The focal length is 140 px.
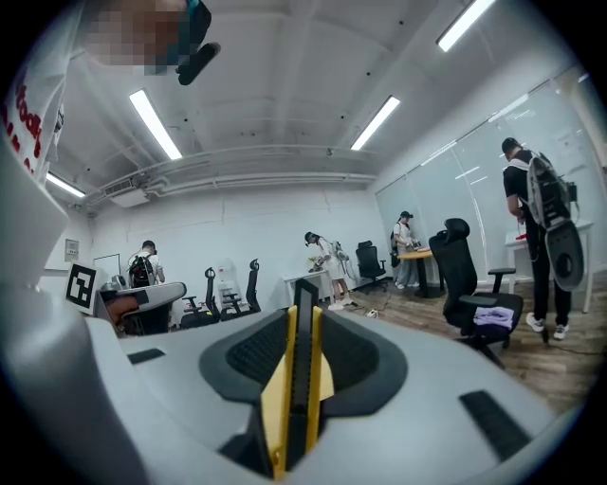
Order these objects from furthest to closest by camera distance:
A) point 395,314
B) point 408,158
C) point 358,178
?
point 358,178, point 408,158, point 395,314

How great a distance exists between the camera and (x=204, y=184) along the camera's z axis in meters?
2.248

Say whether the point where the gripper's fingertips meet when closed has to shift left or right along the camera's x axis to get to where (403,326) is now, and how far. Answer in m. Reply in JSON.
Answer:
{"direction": "right", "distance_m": 1.165}

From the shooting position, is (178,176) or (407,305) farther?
(178,176)

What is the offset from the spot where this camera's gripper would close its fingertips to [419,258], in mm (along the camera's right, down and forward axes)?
(1840, 228, 1802)

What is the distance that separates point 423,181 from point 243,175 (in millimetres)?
3325

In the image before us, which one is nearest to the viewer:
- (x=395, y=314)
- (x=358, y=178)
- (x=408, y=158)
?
(x=395, y=314)

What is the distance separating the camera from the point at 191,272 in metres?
2.339

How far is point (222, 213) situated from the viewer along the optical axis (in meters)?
2.670

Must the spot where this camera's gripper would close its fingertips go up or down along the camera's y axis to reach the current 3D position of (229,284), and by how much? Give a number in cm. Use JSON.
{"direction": "down", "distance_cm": 74.3}

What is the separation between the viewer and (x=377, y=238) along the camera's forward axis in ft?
11.035

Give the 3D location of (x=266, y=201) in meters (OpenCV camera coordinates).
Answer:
(-0.811, -0.836, 2.940)

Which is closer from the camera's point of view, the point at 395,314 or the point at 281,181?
the point at 395,314

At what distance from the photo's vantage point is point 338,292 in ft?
8.278

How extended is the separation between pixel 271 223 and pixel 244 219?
1.859 ft

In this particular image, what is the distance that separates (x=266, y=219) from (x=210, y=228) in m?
1.155

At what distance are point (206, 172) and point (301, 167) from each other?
217.7 centimetres

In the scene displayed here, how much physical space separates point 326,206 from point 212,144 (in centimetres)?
282.1

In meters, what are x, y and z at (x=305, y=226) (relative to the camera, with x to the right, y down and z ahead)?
(0.037, -0.293, 3.060)

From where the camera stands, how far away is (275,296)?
2700 millimetres

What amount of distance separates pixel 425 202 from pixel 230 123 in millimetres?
3873

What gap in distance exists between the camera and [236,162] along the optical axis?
2.787 meters

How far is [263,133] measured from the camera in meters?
2.464

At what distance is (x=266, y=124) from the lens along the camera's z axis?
7.481 feet

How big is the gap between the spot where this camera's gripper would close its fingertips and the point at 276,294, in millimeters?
2847

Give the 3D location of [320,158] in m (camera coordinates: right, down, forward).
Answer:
(0.400, -2.053, 3.296)

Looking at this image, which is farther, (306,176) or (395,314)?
(306,176)
